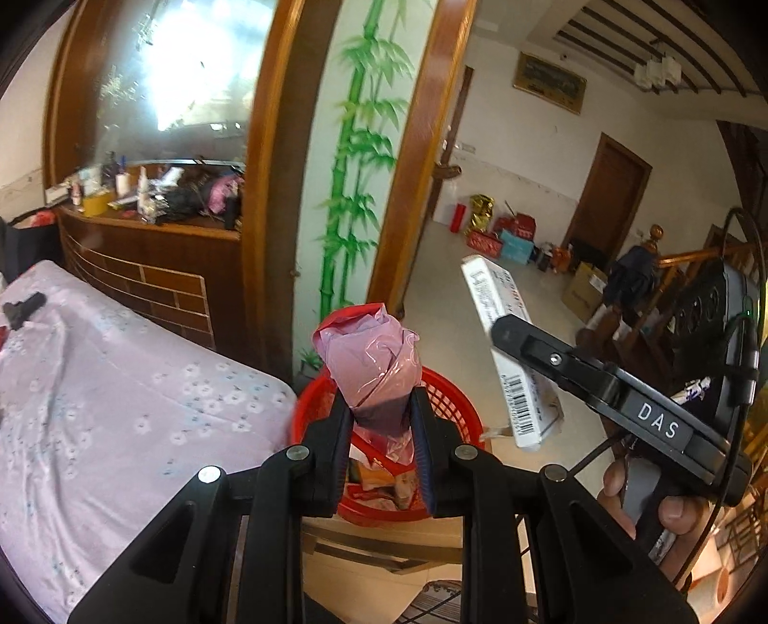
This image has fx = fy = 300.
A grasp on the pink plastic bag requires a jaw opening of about 3.4 centimeters.
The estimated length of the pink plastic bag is 5.1 centimeters.
